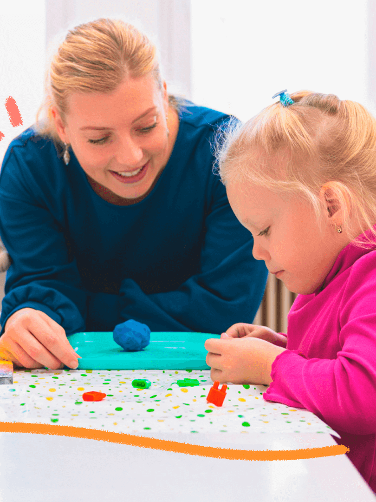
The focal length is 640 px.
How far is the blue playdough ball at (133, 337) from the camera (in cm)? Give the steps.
Endpoints: (112, 335), (150, 335)
Real size: about 4.9 cm
Size in the image = 150 - 112 = 38 px
Distance = focal length * real size / size in the image = 640 * 4.9 / 38 = 82.5 cm
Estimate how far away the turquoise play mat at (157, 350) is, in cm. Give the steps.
Endpoints: (68, 338), (219, 337)
Real size: about 19.7 cm
Size in the image = sqrt((219 - 68)^2 + (338 - 337)^2) = 151 px
Distance = focal length * real size / size in the image = 640 * 19.7 / 151 = 83.5 cm
